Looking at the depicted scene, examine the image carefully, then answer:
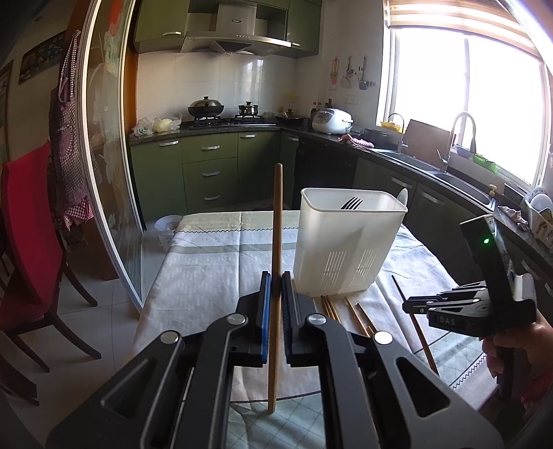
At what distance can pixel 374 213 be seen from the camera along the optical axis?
0.23 metres

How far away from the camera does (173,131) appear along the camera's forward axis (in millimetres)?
1408

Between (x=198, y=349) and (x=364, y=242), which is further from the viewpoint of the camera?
(x=364, y=242)

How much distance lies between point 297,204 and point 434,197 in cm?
116.9

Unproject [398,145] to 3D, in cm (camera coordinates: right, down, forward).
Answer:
(85.7, -55.7, 121.9)

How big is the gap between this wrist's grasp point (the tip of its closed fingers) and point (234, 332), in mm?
60

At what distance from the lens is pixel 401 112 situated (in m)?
1.32

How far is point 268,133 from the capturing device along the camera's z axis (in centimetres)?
169.8

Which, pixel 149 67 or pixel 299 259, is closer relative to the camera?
pixel 299 259

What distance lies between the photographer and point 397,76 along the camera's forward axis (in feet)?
3.98

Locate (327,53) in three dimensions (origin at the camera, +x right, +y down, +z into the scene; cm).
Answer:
(52.6, -174.7, 156.7)

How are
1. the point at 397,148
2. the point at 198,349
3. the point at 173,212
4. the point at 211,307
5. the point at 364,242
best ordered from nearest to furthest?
the point at 198,349
the point at 364,242
the point at 211,307
the point at 397,148
the point at 173,212

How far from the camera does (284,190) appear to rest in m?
1.92

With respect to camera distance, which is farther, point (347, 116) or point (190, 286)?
point (347, 116)

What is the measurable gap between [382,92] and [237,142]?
4.215 ft

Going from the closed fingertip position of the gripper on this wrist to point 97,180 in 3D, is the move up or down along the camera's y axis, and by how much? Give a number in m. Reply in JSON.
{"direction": "up", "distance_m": 0.220}

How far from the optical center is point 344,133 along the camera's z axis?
151.6cm

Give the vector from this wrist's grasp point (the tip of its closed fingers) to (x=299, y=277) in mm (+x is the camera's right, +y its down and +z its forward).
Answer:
(35, 36, 161)

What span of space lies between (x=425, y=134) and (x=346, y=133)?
635 millimetres

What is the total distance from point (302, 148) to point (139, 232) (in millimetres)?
1416

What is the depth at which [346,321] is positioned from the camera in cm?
27.6

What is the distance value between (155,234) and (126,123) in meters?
0.94

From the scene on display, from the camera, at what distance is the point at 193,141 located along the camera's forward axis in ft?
4.72

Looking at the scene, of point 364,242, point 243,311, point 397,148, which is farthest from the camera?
point 397,148

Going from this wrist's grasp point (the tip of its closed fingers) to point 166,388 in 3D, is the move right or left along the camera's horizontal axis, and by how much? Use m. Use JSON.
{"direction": "left", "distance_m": 0.032}

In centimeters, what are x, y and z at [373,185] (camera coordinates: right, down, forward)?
(53.4, -22.0, 105.9)

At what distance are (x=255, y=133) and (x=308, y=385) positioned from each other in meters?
1.75
